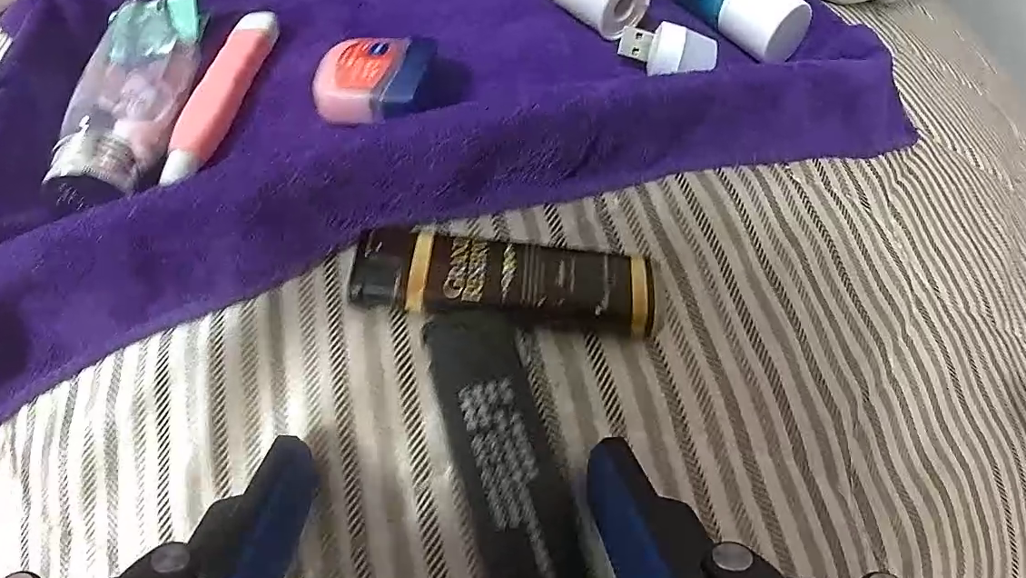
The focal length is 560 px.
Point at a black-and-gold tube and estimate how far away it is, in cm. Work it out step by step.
Pixel: (515, 284)
Endpoints: (352, 264), (654, 297)
Size in pixels = sqrt((654 - 352)**2 + (297 - 264)**2) = 304 px
Physical size ~ 7.7 cm
Distance from the camera = focal length * physical size / size in pixels = 560 * 7.7 / 304 = 14.2 cm
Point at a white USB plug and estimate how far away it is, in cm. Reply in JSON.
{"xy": [669, 44], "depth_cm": 16.7}
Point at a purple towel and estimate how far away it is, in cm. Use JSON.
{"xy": [424, 129], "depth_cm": 12.5}
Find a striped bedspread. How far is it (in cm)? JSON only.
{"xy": [778, 311], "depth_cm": 14.3}
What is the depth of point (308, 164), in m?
0.12
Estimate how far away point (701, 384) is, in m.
0.13
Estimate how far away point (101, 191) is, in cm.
13.1
